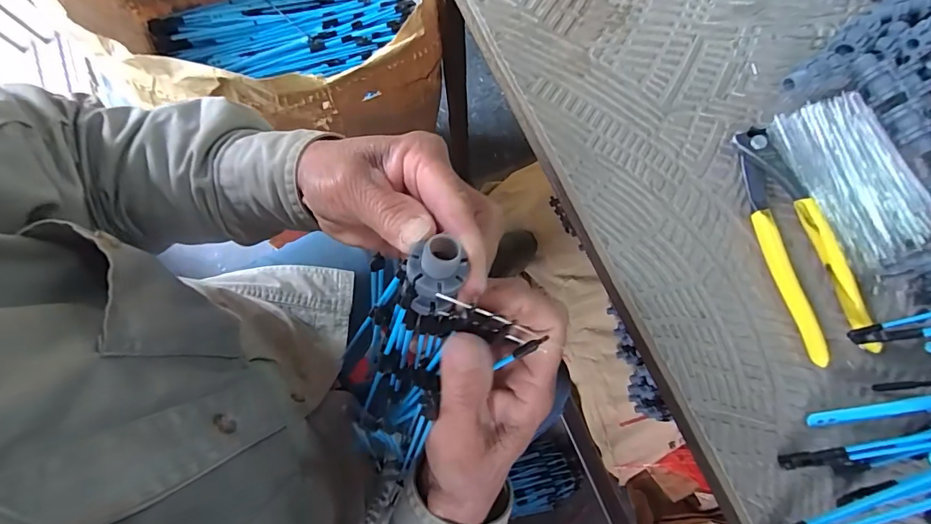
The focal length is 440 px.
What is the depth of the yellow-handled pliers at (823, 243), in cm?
30.2
